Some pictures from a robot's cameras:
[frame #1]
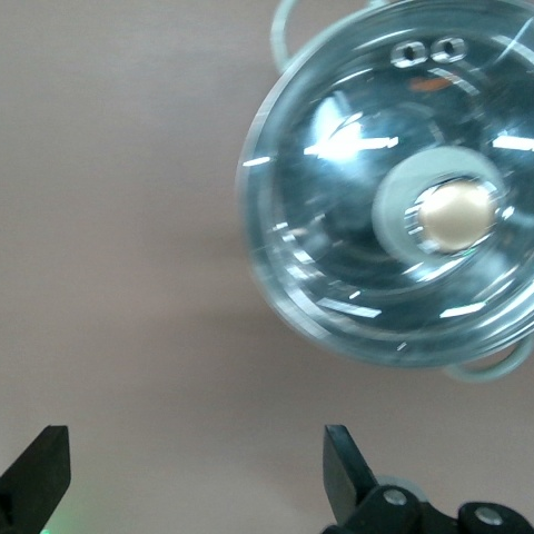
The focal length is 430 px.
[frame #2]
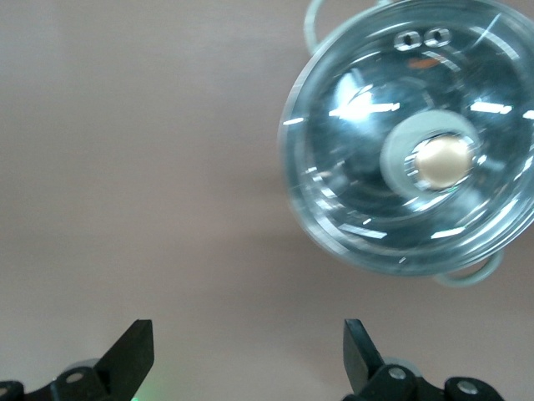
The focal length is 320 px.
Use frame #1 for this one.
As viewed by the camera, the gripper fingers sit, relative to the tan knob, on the left.
